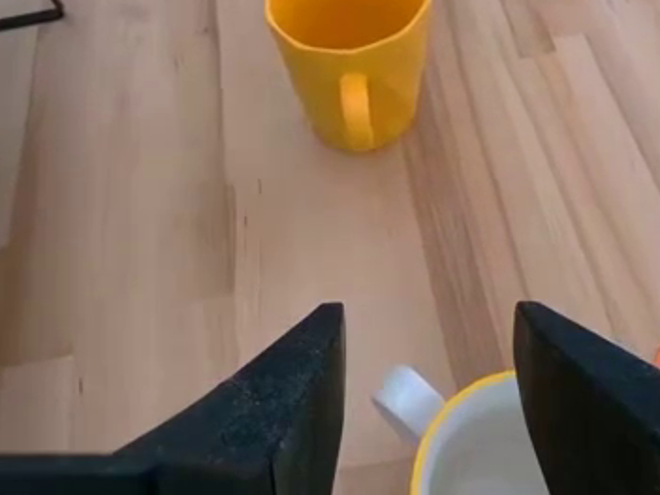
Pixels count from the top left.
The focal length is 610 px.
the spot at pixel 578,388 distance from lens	8 centimeters
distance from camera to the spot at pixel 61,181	41 centimeters
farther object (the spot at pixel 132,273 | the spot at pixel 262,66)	the spot at pixel 262,66
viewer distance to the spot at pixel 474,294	34 centimeters
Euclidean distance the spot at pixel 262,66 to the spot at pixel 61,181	15 centimeters
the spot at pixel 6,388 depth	35 centimeters
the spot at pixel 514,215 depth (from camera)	36 centimeters
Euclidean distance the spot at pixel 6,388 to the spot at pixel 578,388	35 centimeters
